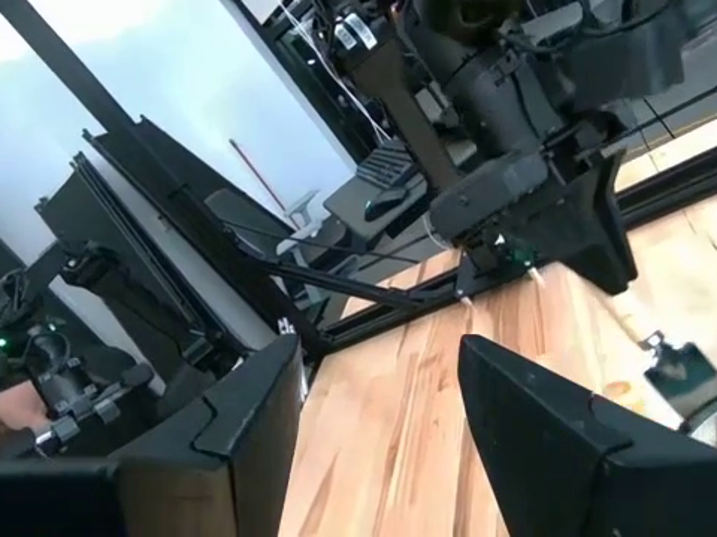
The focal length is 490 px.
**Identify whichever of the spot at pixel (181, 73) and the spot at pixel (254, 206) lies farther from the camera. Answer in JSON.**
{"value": "spot at pixel (181, 73)"}

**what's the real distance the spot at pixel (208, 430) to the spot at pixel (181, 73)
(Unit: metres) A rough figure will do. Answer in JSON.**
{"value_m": 3.78}

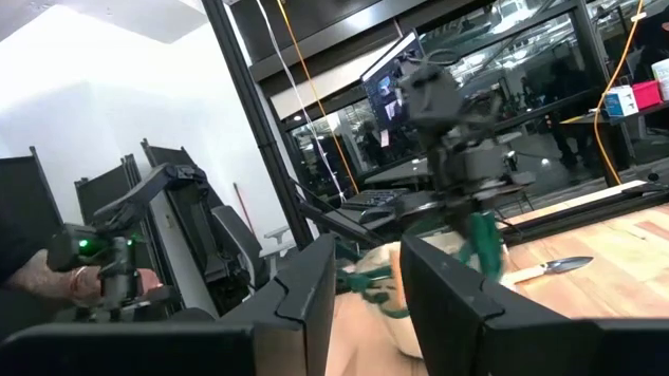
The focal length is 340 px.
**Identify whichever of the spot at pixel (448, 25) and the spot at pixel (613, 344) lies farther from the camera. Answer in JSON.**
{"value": "spot at pixel (448, 25)"}

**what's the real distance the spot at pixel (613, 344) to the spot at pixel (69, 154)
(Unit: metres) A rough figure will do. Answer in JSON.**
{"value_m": 3.59}

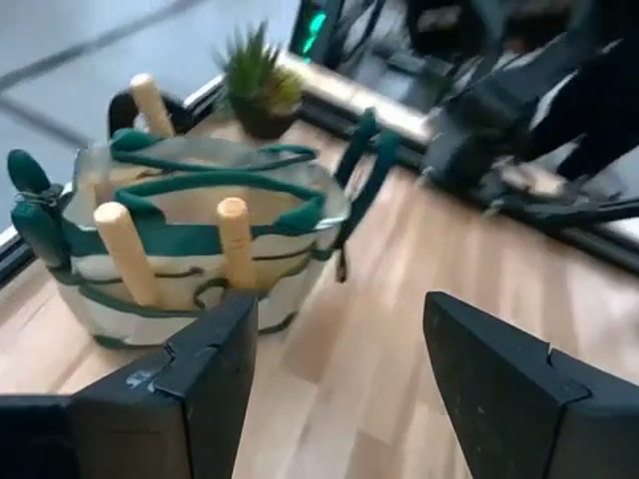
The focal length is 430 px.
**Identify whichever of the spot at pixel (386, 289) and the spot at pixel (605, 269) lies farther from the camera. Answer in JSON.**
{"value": "spot at pixel (605, 269)"}

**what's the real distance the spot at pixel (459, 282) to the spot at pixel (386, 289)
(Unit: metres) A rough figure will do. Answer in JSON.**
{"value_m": 0.10}

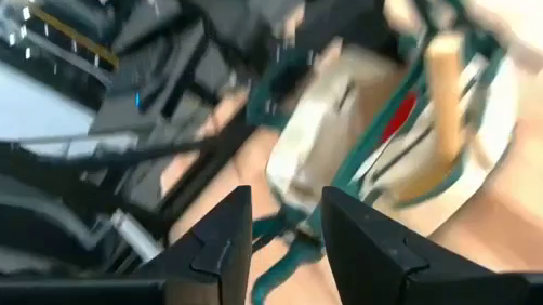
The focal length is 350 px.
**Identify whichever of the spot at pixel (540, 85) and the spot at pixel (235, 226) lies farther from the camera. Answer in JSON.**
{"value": "spot at pixel (540, 85)"}

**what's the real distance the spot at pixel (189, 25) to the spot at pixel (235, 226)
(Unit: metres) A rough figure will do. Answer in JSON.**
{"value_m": 1.05}

